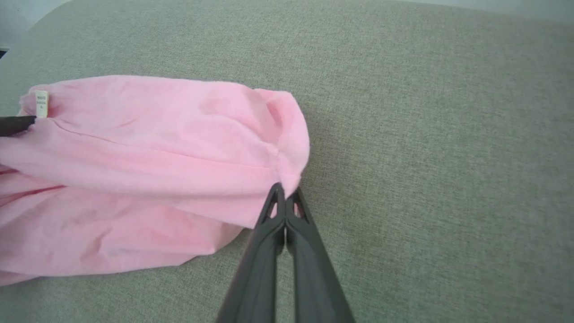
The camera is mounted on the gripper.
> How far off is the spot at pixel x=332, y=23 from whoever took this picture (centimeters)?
25.1 cm
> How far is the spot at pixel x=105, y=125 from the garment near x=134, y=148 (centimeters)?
5.0 cm
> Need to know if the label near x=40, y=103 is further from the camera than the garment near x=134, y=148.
Yep
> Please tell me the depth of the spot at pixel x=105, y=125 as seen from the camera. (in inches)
6.8 in
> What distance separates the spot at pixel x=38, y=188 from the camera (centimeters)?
16.5 cm
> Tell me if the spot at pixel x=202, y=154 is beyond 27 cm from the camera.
Nope
